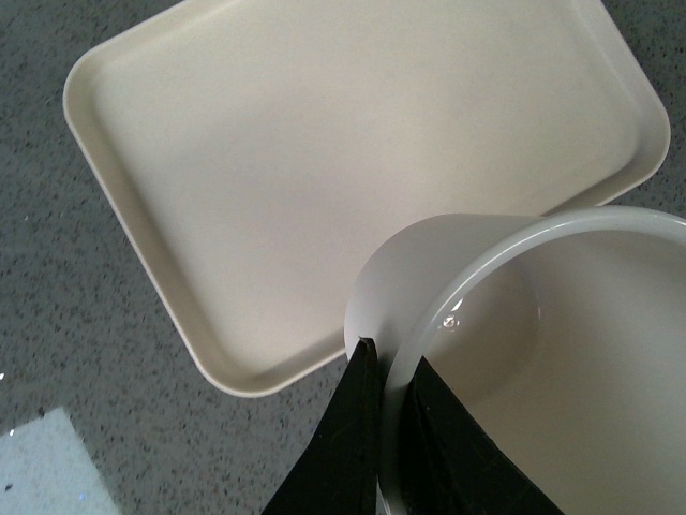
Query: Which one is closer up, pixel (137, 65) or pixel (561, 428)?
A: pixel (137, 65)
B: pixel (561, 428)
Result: B: pixel (561, 428)
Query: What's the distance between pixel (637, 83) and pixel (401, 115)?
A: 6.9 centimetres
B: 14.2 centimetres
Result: B: 14.2 centimetres
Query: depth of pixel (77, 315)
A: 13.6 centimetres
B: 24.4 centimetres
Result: B: 24.4 centimetres
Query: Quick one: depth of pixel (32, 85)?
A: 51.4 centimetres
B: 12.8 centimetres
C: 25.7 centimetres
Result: C: 25.7 centimetres
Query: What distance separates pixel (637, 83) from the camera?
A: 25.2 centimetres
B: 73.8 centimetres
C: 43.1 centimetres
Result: A: 25.2 centimetres
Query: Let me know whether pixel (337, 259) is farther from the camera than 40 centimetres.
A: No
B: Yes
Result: A: No
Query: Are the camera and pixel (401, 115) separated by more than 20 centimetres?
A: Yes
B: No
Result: A: Yes
